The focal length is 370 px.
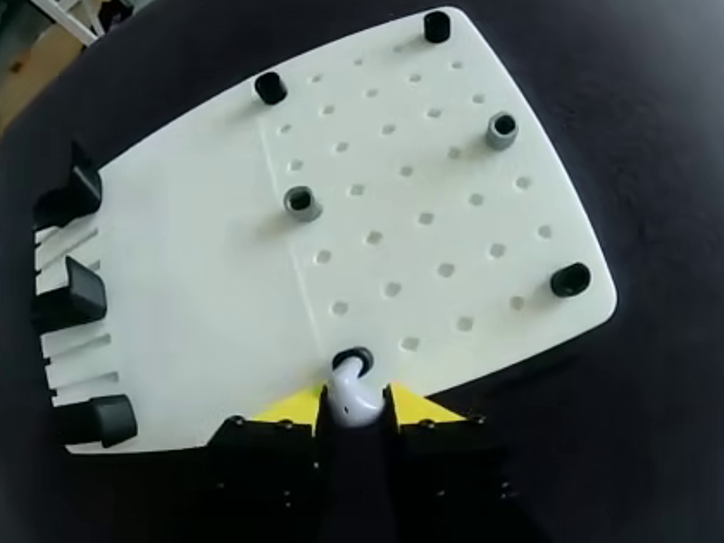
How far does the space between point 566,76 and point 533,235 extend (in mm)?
85

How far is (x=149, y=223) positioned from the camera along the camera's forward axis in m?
0.156

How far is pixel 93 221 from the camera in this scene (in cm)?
16.5

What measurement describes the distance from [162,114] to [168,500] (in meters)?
0.208

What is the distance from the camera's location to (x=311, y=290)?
0.135m

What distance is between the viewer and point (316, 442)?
3.22 inches

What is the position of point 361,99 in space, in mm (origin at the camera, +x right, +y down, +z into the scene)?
(-1, -74, 144)

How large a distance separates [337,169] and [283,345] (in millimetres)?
71

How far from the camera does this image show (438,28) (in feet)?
0.449

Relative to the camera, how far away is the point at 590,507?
0.105 m

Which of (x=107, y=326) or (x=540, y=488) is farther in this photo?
(x=107, y=326)

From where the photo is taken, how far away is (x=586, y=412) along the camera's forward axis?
11.3 cm

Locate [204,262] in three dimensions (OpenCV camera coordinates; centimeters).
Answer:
(-6.7, -0.3, 14.6)

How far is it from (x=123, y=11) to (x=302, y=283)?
1.909 metres

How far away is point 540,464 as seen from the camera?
0.373ft

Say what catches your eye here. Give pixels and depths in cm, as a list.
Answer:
- earbud (350,392): 9.9 cm
- white board (426,183): 13.3 cm

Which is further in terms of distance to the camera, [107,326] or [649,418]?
[107,326]

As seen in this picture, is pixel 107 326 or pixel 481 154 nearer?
pixel 481 154
